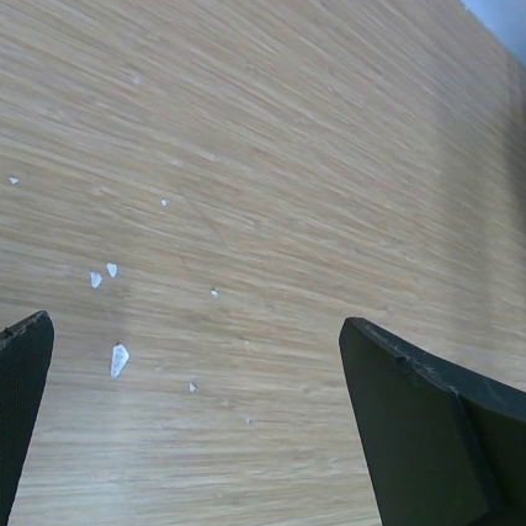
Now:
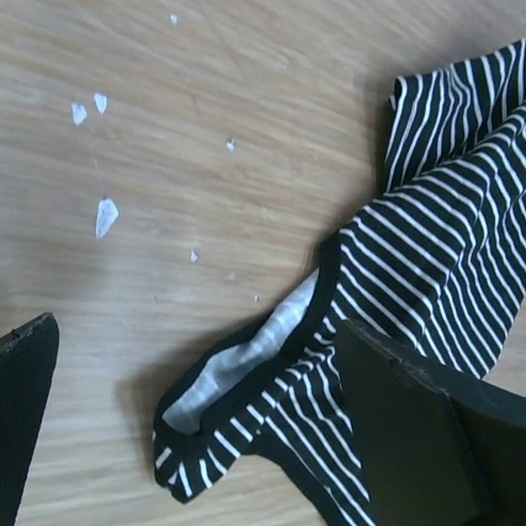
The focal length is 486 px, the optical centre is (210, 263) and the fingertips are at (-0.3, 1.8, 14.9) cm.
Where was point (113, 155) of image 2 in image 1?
[123, 309]
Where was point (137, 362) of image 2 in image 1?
[149, 486]
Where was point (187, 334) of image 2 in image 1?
[191, 457]
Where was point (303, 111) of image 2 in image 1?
[270, 260]
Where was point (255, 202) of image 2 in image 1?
[239, 337]
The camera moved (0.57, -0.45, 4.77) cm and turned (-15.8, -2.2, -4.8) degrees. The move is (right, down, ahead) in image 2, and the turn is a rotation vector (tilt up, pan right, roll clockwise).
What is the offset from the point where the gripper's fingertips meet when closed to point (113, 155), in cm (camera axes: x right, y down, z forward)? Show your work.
Same point in image 1: (123, 309)
Lens distortion: small
With the camera's turn undone = (123, 309) rotated by (15.8, 2.2, 4.8) degrees = (143, 167)
Parallax in x = 143 - 113 = 30 px
Pixels from centre = 143 - 210 = -67 px
Depth = (focal length * move right - pixels from centre * move ahead) / parallax = (486 * 0.57 - (-67) * 4.77) / 30 = (277.02 - (-319.59)) / 30 = 596.61 / 30 = 19.9 cm
Right of the camera = (x - centre x) * depth / focal length = (113 - 210) * 19.9 / 486 = -4.0 cm
Down from the camera = (y - centre y) * depth / focal length = (155 - 263) * 19.9 / 486 = -4.4 cm
Offset = (right, down, depth) - fingertips = (-4.0, -4.4, 19.9) - (-0.3, 1.8, 14.9) = (-3.7, -6.2, 5.0) cm
Is that point where the fingertips would close? no
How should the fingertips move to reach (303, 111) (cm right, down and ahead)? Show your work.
Same point in image 1: (270, 260)
Lens distortion: small
With the camera's turn undone = (270, 260) rotated by (15.8, 2.2, 4.8) degrees = (298, 128)
Parallax in y = 128 - 111 = 17 px
Pixels from centre = 128 - 263 = -135 px
Depth = (focal length * move down - pixels from centre * move ahead) / parallax = (486 * (-0.45) - (-135) * 4.77) / 17 = (-218.7 - (-643.95)) / 17 = 425.25 / 17 = 25.0 cm
Right of the camera = (x - centre x) * depth / focal length = (303 - 210) * 25.0 / 486 = 4.8 cm
Down from the camera = (y - centre y) * depth / focal length = (111 - 263) * 25.0 / 486 = -7.8 cm
Offset = (right, down, depth) - fingertips = (4.8, -7.8, 25.0) - (-0.3, 1.8, 14.9) = (5.1, -9.6, 10.1) cm
Is that point where the fingertips would close? no
